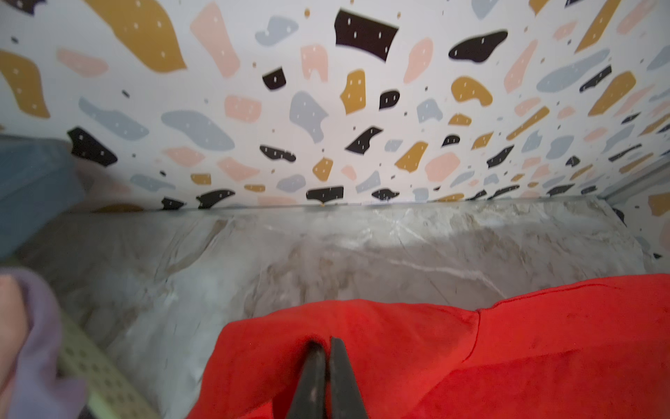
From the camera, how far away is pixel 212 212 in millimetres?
297

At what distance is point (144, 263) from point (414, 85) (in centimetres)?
32.9

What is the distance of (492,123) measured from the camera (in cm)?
29.9

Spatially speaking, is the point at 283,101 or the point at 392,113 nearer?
the point at 283,101

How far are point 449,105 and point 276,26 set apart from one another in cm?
19.6

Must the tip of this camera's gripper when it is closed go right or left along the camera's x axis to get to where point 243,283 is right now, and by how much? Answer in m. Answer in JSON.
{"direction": "left", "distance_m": 0.096}

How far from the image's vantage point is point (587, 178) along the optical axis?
47.6 centimetres

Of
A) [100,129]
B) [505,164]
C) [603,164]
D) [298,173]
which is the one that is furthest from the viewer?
[603,164]

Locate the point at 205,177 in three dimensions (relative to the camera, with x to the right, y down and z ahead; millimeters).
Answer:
(-147, -44, 275)

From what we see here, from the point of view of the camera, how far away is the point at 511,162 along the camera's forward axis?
0.378 meters

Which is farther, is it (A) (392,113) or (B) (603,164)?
(B) (603,164)

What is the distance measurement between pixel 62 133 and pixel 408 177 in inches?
15.12

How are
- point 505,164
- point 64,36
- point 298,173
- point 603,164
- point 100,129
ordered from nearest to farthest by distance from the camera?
point 64,36 → point 100,129 → point 298,173 → point 505,164 → point 603,164

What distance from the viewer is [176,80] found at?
18.7 cm

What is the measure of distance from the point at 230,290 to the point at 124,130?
0.563ft

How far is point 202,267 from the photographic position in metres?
0.261

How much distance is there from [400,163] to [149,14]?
28.4 cm

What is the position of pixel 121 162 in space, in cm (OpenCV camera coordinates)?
(-21.0, -5.2, 23.5)

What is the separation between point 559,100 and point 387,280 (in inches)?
11.71

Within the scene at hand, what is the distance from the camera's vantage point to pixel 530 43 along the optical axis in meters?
0.222

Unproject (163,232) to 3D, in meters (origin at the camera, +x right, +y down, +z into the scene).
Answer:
(-0.193, 0.016, 0.270)

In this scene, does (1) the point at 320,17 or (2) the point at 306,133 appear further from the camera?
(2) the point at 306,133

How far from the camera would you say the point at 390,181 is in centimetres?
35.8

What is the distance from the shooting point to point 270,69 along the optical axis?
195 mm

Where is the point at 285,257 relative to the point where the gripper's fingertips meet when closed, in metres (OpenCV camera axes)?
(-0.054, -0.005, 0.193)

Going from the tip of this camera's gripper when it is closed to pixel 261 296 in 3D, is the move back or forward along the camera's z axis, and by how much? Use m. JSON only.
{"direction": "forward", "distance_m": 0.165}

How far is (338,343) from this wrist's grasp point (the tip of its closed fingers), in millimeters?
9
